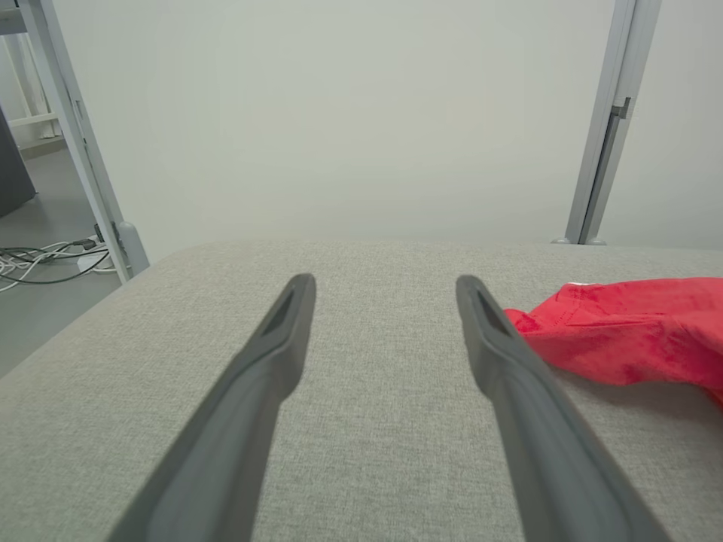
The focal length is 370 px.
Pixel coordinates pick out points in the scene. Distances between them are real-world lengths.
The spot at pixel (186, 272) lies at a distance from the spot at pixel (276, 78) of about 42.3cm.
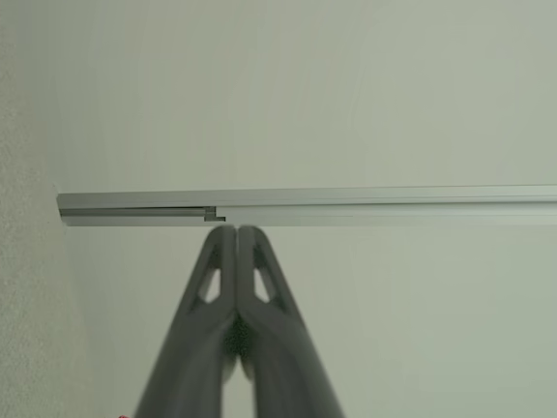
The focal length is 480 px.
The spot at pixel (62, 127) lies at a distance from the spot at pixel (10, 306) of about 43.3cm.
